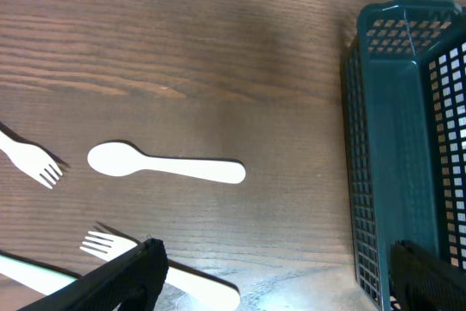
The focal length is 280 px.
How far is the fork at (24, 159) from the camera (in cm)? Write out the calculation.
Actual size ≈ 2.6 cm
Edge pixels: (19, 168), (34, 145)
Size in the image = √((34 − 19)² + (168 − 145)²) = 27 px
Depth = focal length × actual size ÷ size in the image = 280 × 2.6 ÷ 27 = 27.0 cm
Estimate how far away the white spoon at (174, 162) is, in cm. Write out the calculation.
Actual size ≈ 15.9 cm
Edge pixels: (88, 157), (244, 167)
Size in the image = √((244 − 88)² + (167 − 157)²) = 156 px
Depth = focal length × actual size ÷ size in the image = 280 × 15.9 ÷ 156 = 28.5 cm
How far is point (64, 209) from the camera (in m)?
0.276
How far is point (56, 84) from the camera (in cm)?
28.8
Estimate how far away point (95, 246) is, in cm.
27.6
